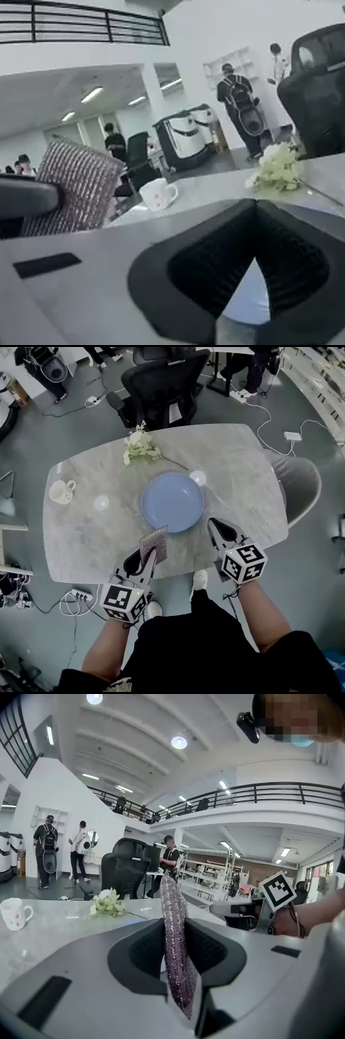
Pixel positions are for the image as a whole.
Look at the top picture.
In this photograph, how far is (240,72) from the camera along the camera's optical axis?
3378 millimetres

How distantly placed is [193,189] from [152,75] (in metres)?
4.09

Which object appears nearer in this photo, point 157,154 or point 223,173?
point 223,173

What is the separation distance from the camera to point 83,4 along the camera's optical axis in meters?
3.14

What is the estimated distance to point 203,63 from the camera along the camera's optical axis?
12.584ft

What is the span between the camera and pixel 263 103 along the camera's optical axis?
3360 mm

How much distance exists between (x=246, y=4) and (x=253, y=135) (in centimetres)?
265.2

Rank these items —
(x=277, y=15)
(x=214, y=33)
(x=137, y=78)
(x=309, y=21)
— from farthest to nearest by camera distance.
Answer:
1. (x=137, y=78)
2. (x=214, y=33)
3. (x=277, y=15)
4. (x=309, y=21)

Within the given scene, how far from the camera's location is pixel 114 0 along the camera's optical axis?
3476mm

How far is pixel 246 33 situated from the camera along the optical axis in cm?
296.9

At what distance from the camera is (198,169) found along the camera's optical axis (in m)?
3.67

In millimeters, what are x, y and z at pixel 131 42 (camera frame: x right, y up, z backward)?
(-1063, 2626, -3863)

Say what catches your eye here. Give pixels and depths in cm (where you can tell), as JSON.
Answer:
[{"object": "plate", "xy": [248, 293]}, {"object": "scrubber", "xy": [78, 180], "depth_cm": 19.2}]

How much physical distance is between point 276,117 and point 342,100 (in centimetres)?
309.3

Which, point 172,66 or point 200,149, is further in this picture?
point 172,66

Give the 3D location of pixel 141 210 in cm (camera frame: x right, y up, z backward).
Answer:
(-12.3, -14.7, -84.9)

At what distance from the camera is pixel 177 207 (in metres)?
0.72

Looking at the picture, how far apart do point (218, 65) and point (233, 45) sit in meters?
0.52
